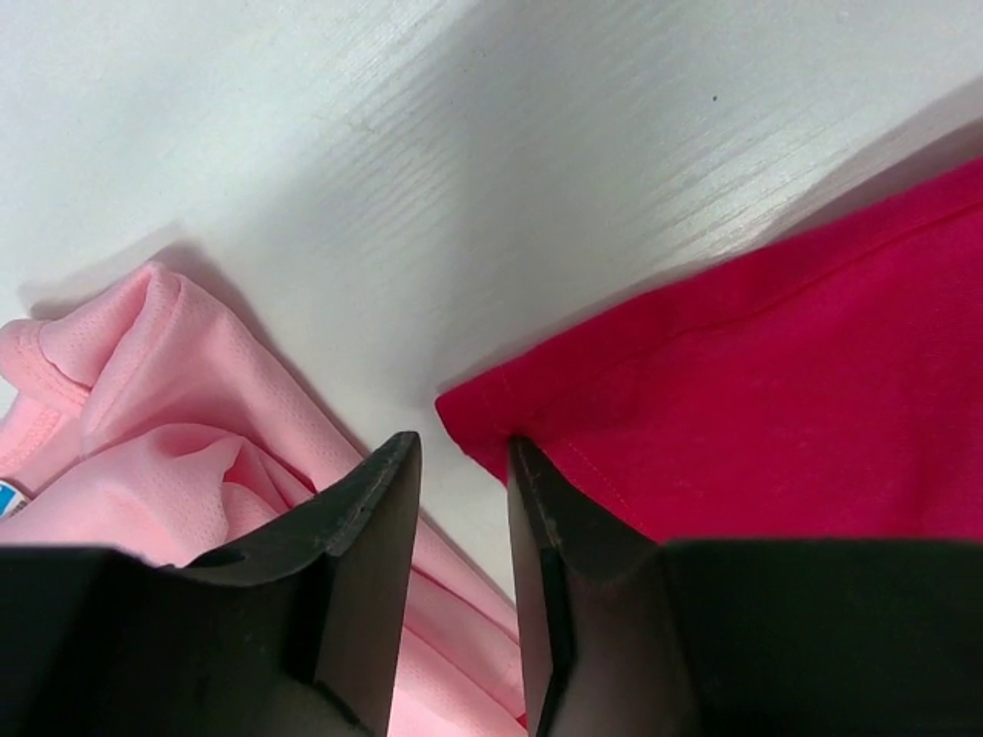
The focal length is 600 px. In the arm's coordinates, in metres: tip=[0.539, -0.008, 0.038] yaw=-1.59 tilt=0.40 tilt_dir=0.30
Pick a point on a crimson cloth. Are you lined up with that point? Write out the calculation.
Crimson cloth: pixel (790, 392)
Where the gripper would land: (468, 428)
Gap right in the picture ≈ 0.074 m
Gap up in the picture ≈ 0.020 m
Picture right, in the arm's axes = (cos(yaw), sin(yaw)) = (cos(-1.59), sin(-1.59)) = (-0.019, -1.000)
Picture up, in the arm's axes = (-sin(yaw), cos(yaw)) = (1.000, -0.019)
Move = gap right · picture right + gap up · picture up = 0.074 · (-0.019, -1.000) + 0.020 · (1.000, -0.019) = (0.019, -0.074) m
Goal = tip + move = (0.539, -0.008) + (0.019, -0.074) = (0.558, -0.082) m
Distance to move = √(0.019² + (-0.074)²) = 0.076 m
Lined up (within 0.02 m)? 0.076 ≥ 0.02, so no
